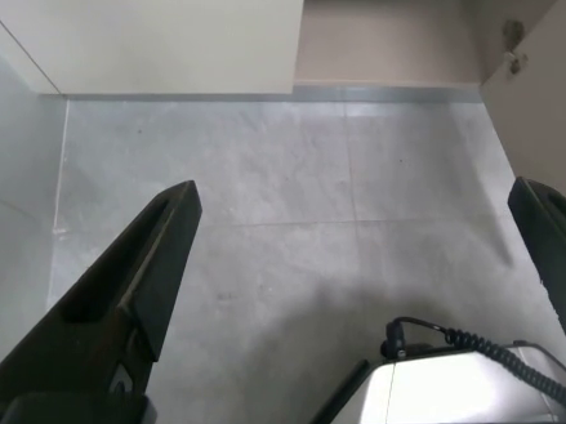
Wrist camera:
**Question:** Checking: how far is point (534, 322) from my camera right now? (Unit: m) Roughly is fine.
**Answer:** 0.81

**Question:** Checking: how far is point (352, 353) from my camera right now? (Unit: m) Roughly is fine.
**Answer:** 0.77

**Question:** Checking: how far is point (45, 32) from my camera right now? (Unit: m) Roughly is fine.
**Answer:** 0.61

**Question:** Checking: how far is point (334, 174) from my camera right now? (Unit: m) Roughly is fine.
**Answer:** 0.87

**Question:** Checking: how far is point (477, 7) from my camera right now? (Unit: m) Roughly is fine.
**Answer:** 0.82

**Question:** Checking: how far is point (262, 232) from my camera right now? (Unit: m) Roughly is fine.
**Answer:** 0.83

